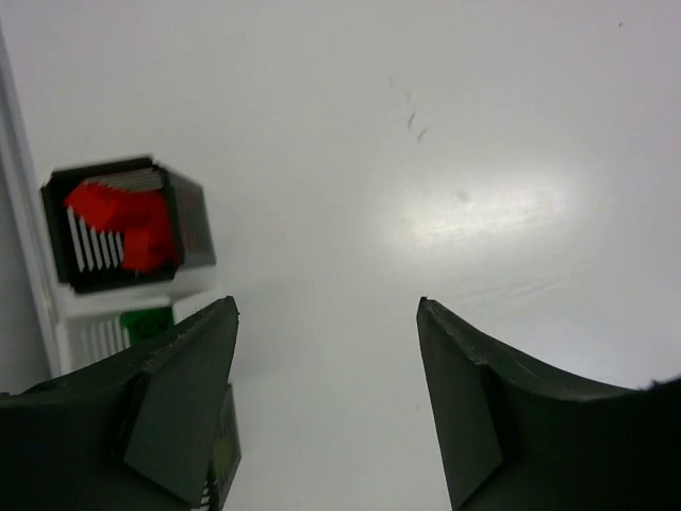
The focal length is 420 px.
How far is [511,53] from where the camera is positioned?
394mm

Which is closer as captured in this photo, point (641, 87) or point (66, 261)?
point (66, 261)

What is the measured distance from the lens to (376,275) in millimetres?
393

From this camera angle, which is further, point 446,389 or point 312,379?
point 312,379

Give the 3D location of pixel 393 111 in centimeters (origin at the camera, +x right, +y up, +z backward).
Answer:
(4.5, 13.5, -38.9)

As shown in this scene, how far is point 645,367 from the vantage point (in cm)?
40.9

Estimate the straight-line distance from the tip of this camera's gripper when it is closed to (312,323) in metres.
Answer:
0.246

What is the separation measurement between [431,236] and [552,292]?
0.431ft

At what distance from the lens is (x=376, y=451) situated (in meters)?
0.397

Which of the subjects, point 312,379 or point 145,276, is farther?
point 312,379

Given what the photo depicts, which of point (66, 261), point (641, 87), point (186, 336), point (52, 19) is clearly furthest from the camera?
point (641, 87)

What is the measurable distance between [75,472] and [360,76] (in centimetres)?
38.5

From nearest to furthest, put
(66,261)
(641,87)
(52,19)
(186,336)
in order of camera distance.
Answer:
1. (186,336)
2. (66,261)
3. (52,19)
4. (641,87)

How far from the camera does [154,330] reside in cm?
36.1

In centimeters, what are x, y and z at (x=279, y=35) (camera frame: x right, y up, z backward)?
(-6.0, 20.3, -38.1)

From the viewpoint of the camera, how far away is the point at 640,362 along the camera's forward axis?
1.342ft

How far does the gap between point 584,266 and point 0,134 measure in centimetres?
56.0

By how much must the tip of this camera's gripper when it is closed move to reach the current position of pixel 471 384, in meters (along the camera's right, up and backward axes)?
(0.034, -0.009, 0.061)

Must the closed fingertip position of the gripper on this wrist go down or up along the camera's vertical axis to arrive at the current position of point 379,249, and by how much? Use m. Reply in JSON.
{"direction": "up", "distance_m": 0.024}

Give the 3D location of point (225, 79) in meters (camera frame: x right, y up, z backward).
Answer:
(-0.110, 0.162, -0.380)

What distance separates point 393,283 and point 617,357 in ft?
0.775

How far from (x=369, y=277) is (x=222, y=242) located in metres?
0.140

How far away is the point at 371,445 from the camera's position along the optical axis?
1.301 ft

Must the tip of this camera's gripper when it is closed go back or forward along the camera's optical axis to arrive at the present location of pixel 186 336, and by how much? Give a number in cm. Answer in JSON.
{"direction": "back", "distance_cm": 4.4}

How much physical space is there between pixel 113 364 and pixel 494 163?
1.246 ft

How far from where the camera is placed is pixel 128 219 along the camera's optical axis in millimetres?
309

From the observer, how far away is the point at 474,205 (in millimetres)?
396
